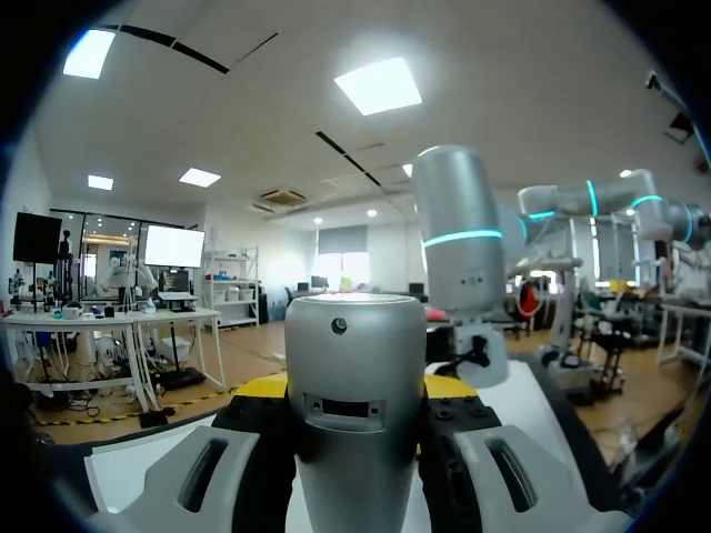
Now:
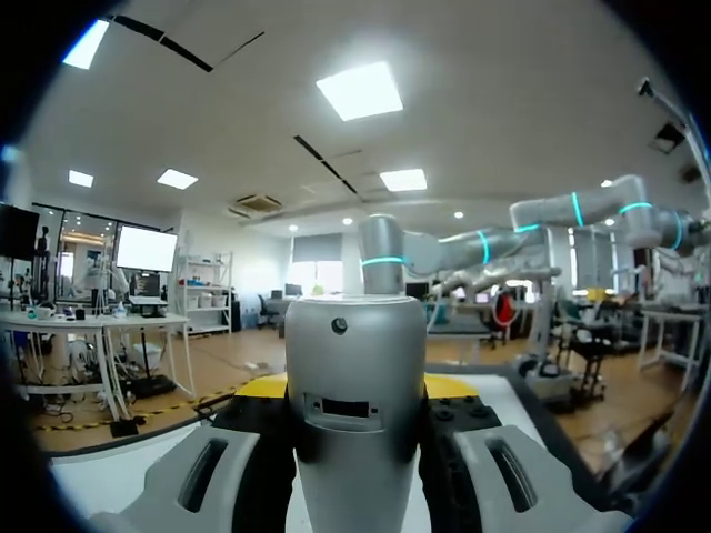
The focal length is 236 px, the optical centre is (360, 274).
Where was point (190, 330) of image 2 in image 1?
[218, 323]
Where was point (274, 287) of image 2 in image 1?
[301, 279]
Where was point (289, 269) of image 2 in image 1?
[315, 261]
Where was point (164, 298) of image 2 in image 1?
[192, 293]
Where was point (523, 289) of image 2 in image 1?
[547, 279]
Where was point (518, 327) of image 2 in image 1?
[541, 317]
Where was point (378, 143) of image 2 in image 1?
[399, 136]
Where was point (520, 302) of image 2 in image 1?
[543, 293]
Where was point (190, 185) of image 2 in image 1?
[213, 183]
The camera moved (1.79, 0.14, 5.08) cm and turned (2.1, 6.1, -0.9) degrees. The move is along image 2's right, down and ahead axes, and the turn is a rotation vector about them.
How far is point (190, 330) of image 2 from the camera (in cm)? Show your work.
In image 1: (218, 323)
Lens distortion: too large to triangulate
Estimated depth ≈ 345.9 cm
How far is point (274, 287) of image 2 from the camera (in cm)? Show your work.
In image 1: (301, 279)
Lens distortion: small
With the camera's turn undone = (301, 279) rotated by (-2.1, -6.1, 0.9) degrees = (273, 287)
Shift in x = 273 - 274 = -1 px, too small to triangulate
Estimated depth ≈ 582.4 cm
